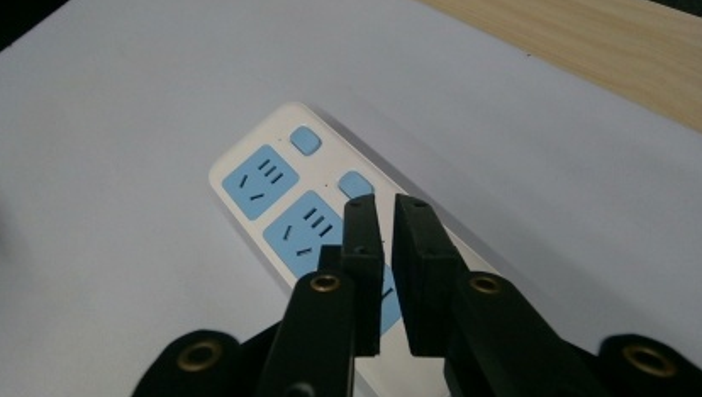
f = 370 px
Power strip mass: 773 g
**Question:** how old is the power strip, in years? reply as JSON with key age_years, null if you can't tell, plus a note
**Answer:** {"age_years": null, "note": "can't tell age from the photo"}

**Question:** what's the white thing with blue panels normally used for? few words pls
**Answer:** powering several devices from one outlet

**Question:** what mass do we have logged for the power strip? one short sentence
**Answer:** The power strip's mass is logged as 773 g.

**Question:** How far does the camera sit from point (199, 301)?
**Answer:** 8.2 inches

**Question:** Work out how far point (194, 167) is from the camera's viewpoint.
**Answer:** 9.8 inches

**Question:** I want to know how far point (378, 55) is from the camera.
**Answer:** 9.9 inches

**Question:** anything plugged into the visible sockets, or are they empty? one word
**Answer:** Empty

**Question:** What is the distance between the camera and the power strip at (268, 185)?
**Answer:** 7.7 inches

